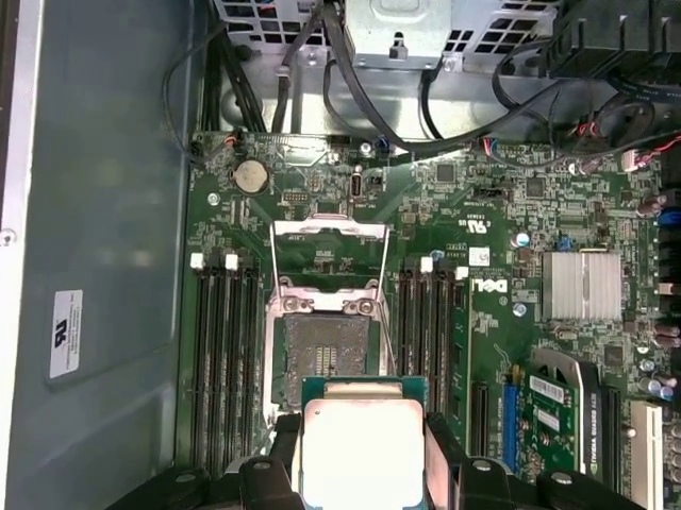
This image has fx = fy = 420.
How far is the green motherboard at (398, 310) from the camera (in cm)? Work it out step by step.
Real size ≈ 29.7 cm
Opposite edges: (182, 300), (651, 323)
Size in the image = √((651 - 182)² + (323 - 300)²) = 470 px
Distance = focal length × real size / size in the image = 420 × 29.7 / 470 = 26.5 cm
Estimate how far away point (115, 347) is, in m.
0.187
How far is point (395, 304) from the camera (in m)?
0.263
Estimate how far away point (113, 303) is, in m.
0.184
